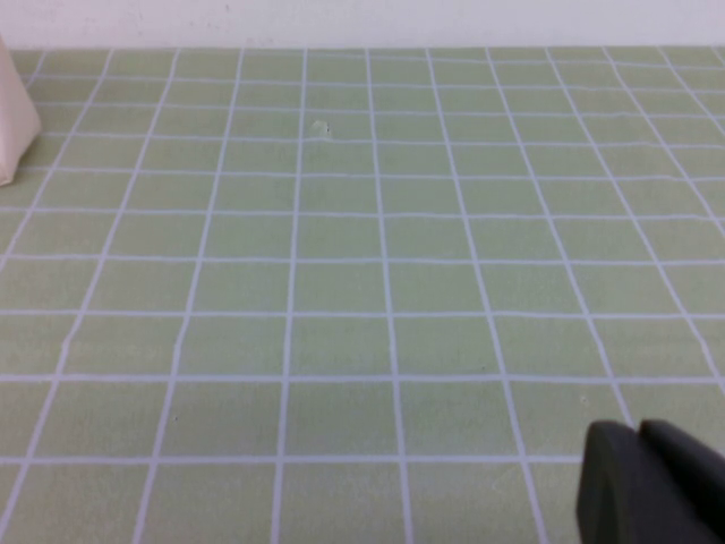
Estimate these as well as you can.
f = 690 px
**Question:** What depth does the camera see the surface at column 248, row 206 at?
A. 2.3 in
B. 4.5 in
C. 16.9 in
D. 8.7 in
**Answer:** C

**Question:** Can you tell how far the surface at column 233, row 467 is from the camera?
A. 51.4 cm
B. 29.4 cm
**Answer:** B

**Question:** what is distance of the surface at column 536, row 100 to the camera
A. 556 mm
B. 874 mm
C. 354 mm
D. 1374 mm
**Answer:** A

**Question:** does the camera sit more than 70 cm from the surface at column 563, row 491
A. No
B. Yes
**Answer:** A

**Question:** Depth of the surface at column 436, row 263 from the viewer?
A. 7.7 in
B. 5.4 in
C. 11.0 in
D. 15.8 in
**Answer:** D

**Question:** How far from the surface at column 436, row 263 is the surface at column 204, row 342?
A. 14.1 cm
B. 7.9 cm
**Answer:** A

